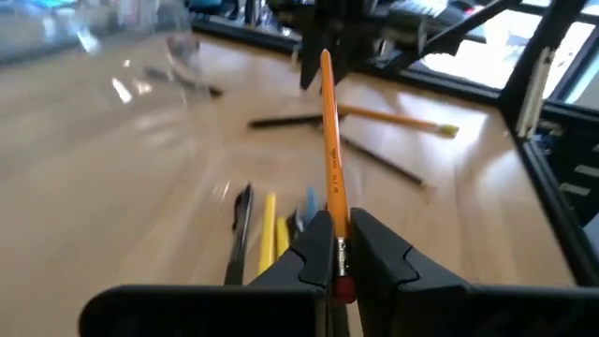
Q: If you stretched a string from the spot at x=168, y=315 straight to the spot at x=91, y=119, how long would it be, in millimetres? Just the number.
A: 402
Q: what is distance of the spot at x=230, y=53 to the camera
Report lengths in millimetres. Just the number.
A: 629
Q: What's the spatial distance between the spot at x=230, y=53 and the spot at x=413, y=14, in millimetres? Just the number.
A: 430
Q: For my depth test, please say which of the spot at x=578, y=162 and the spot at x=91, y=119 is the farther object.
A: spot at x=578, y=162
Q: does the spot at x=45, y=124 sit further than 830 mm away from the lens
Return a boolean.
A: False
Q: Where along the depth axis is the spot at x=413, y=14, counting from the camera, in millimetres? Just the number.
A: 298
